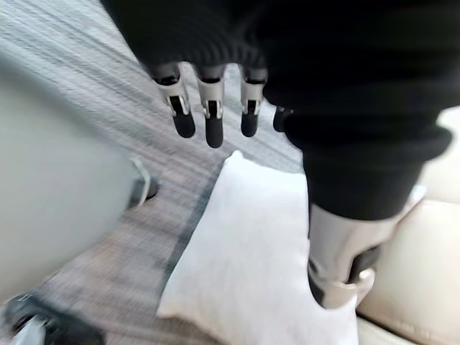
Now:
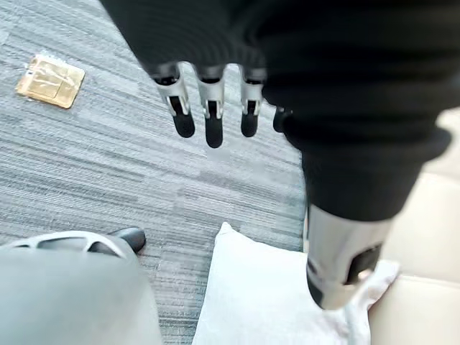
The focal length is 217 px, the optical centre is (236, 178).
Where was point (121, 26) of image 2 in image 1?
on the gripper
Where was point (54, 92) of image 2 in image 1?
out of view
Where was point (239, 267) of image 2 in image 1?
[245, 186]
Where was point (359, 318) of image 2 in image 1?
hidden
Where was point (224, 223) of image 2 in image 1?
[235, 154]
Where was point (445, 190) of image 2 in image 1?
out of view
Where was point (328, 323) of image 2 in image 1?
hidden
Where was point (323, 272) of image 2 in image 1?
on the gripper
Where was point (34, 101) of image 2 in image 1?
out of view
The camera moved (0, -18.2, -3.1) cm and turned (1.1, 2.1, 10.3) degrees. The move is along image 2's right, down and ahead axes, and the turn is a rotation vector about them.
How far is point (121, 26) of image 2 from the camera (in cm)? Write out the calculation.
Same point in image 1: it moves with the camera, so can't triangulate
Estimated depth ≈ 6.6 cm
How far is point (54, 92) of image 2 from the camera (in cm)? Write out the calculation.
Same point in image 1: out of view, so can't triangulate
Estimated depth ≈ 51.9 cm
